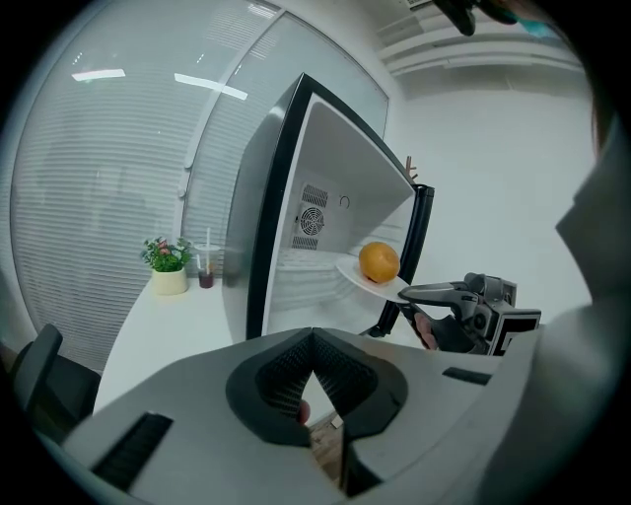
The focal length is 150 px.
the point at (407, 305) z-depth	7 inches
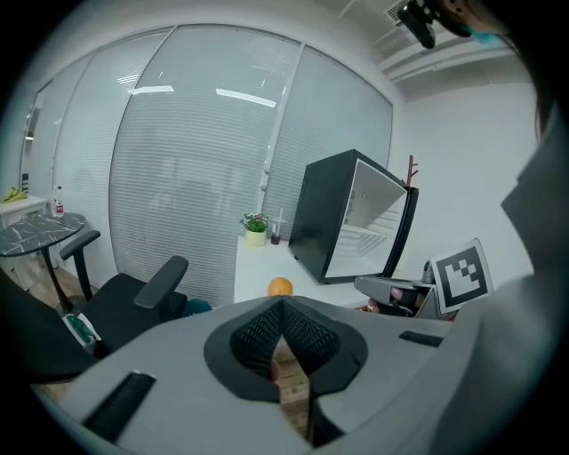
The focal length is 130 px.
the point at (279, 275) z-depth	19 inches
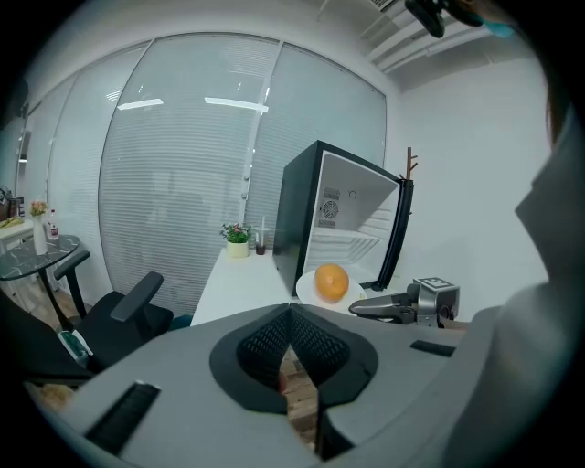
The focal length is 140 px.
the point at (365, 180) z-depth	20 inches
